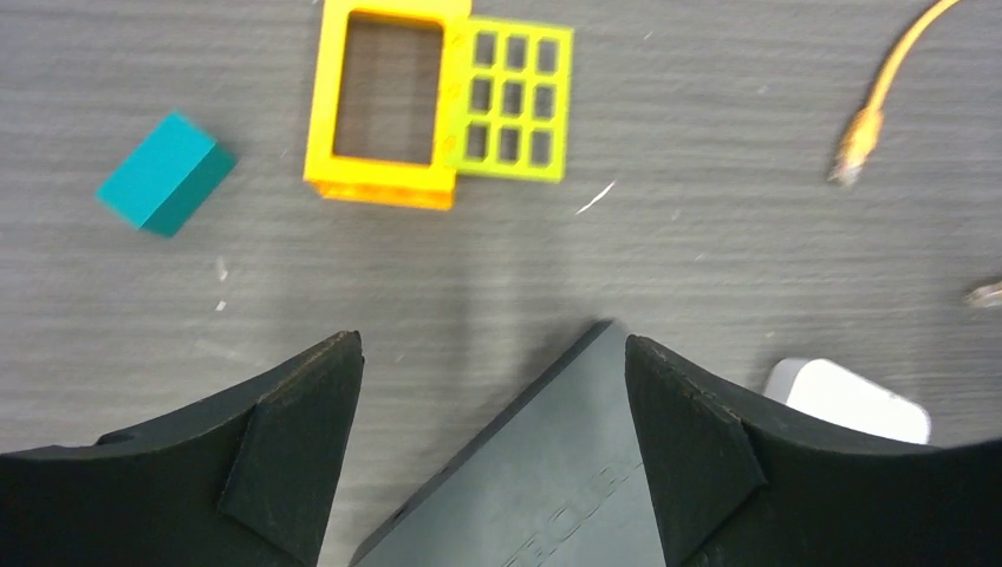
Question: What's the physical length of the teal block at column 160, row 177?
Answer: 5.1 cm

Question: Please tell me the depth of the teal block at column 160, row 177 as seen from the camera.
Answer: 21.9 cm

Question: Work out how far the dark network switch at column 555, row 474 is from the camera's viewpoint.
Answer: 22.0 cm

